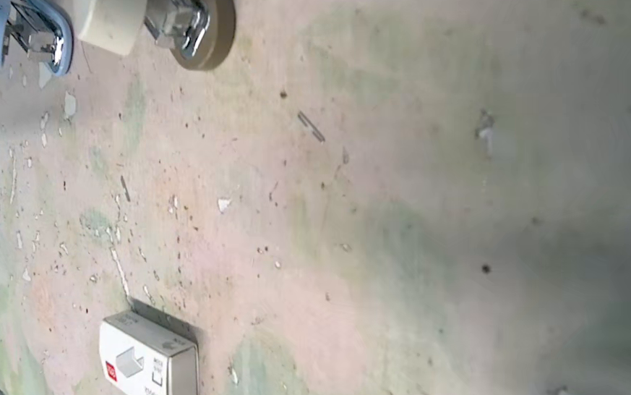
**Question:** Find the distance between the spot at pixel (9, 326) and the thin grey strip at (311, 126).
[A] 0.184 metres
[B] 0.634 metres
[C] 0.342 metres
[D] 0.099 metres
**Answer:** C

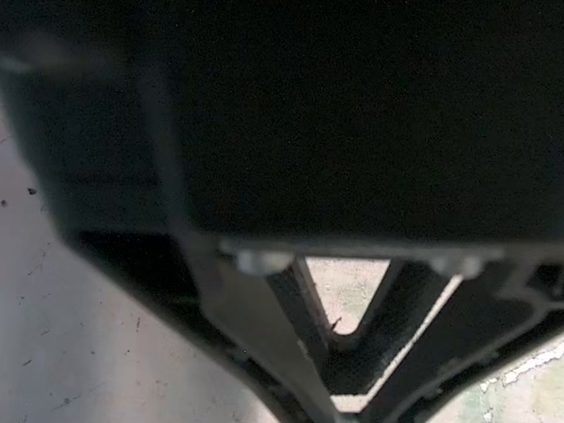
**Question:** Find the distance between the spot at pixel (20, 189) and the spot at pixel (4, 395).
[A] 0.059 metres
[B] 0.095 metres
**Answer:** B

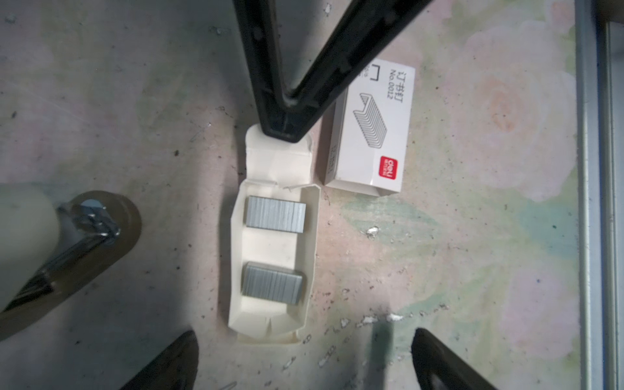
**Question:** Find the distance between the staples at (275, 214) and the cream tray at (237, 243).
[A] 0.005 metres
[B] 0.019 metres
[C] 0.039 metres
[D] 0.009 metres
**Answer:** B

